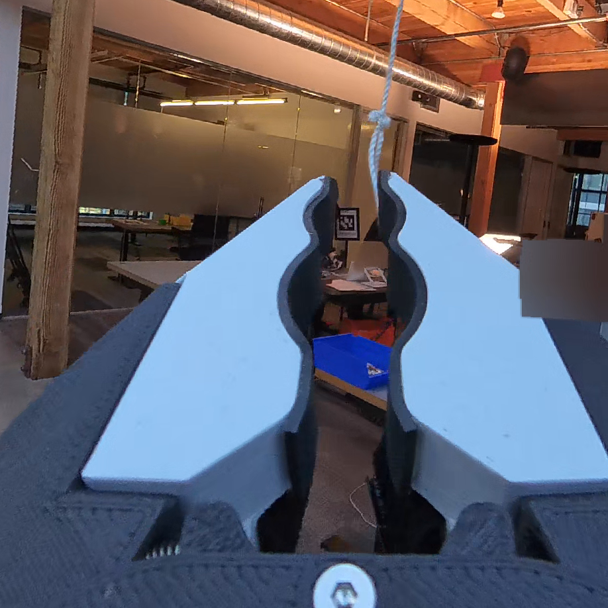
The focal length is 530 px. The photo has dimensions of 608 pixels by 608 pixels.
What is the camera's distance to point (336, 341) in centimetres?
211.7

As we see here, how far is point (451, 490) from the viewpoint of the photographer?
72 millimetres

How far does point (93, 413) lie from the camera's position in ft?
0.259

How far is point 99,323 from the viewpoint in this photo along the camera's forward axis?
15.384ft

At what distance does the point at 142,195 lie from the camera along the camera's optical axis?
16.184ft

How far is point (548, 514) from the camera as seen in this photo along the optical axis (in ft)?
0.204

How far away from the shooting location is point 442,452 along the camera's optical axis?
0.070 metres

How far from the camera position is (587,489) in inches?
2.51

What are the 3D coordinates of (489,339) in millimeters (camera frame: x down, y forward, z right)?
(5, 82, 29)

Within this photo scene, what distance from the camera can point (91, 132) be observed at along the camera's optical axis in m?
4.501
